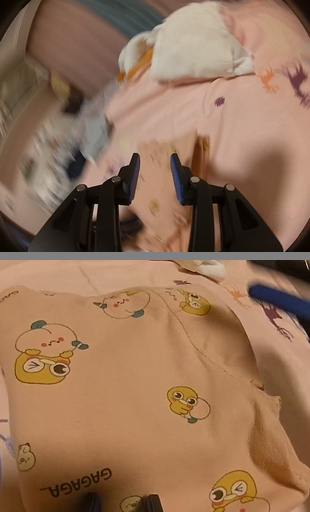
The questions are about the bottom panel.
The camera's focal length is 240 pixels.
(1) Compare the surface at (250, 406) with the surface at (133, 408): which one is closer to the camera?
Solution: The surface at (133, 408), I think.
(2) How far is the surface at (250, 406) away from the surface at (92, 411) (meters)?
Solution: 0.097 meters
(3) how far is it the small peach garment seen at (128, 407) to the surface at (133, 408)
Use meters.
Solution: ~0.003 meters
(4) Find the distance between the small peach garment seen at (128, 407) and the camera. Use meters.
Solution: 0.122 meters or so.
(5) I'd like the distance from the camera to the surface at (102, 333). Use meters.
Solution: Depth: 0.146 meters.
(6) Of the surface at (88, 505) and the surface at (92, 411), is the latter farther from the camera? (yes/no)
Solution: yes
